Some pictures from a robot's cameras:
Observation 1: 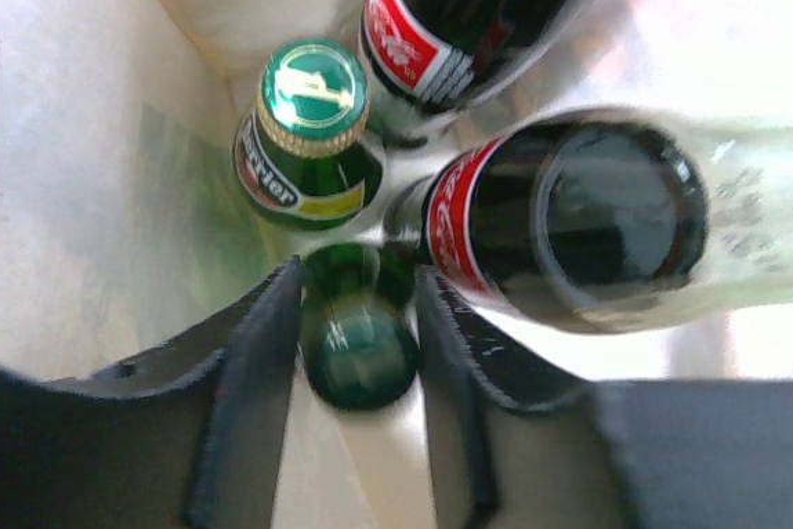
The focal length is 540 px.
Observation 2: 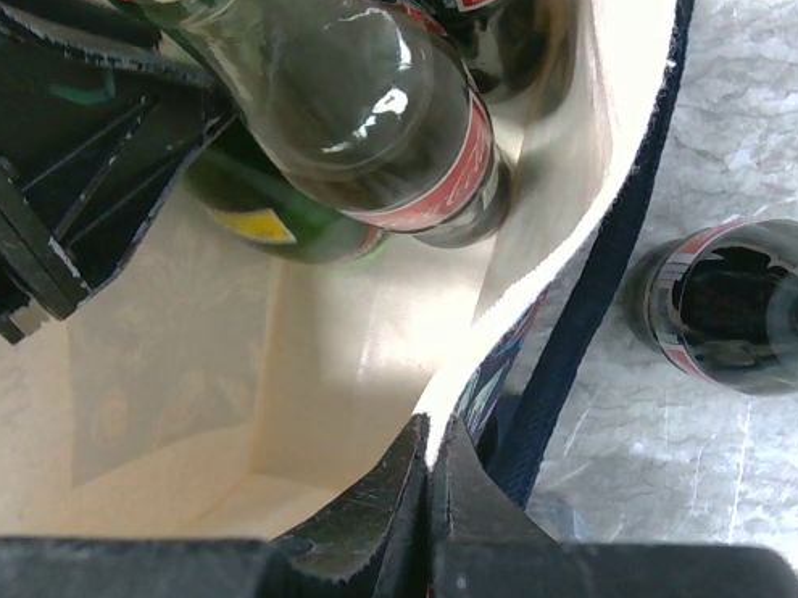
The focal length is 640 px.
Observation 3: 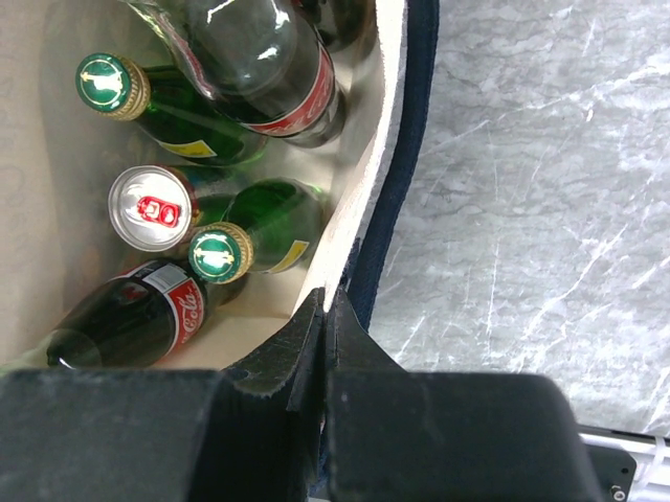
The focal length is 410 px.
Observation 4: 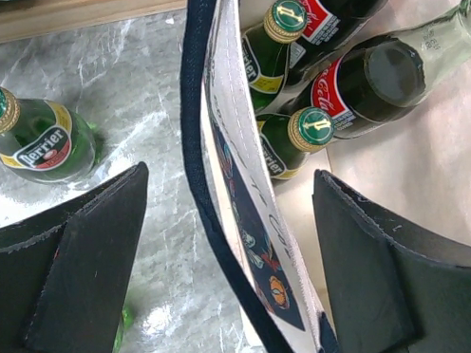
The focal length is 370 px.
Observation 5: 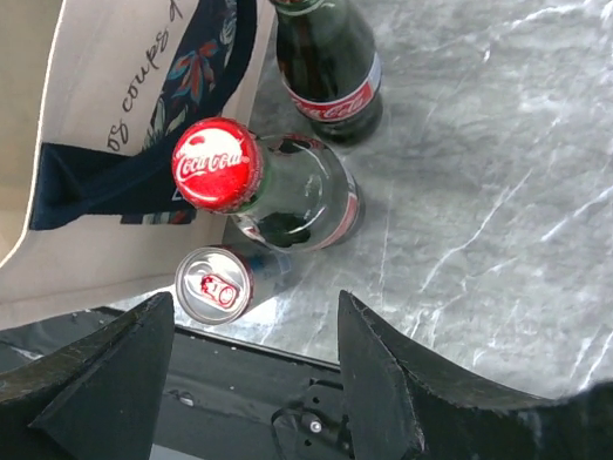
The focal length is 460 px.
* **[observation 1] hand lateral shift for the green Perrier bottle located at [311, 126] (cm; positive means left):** 1.1
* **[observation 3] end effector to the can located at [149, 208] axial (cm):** 9.1
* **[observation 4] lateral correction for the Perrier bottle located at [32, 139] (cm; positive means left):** 13.4
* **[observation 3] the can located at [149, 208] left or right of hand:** left
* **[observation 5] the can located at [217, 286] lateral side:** left
